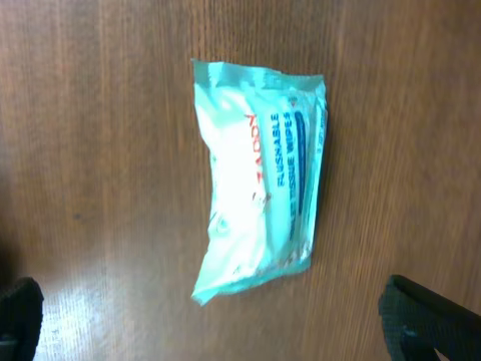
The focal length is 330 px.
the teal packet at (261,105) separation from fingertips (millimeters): 89
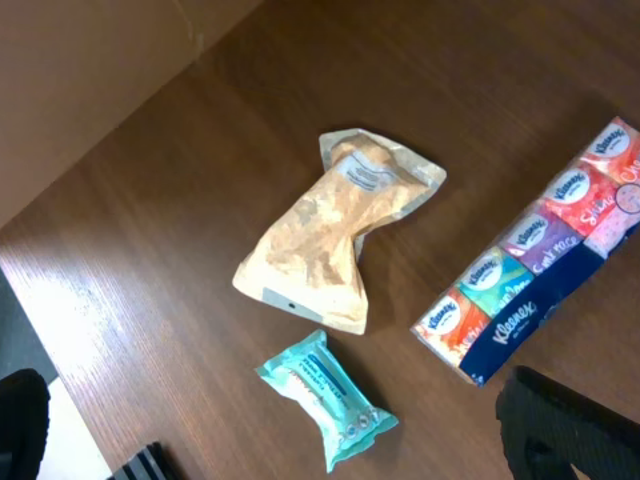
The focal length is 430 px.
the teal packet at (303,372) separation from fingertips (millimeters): 326
